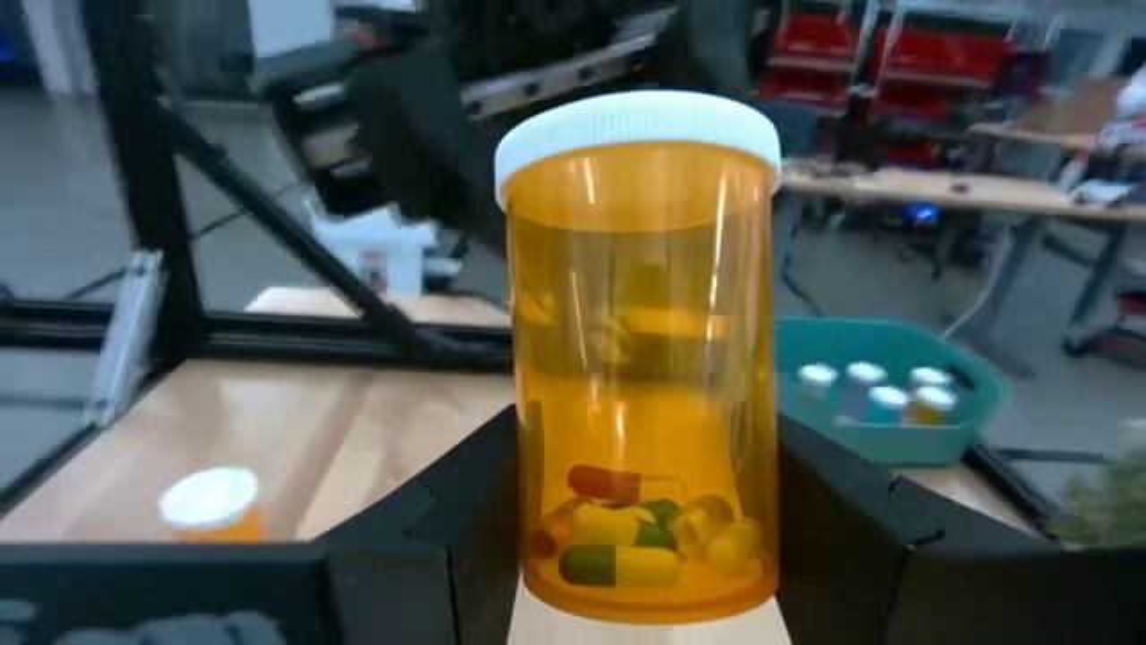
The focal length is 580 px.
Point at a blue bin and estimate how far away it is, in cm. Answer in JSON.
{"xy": [833, 341], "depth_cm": 57.3}
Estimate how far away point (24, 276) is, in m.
2.39
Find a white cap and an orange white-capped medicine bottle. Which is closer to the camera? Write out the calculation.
White cap: at (208, 500), depth ≈ 30.6 cm
Orange white-capped medicine bottle: at (638, 171), depth ≈ 7.9 cm
Comparison: 7.9 < 30.6
Closer: orange white-capped medicine bottle
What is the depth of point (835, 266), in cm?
352.1
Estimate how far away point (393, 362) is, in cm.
56.8
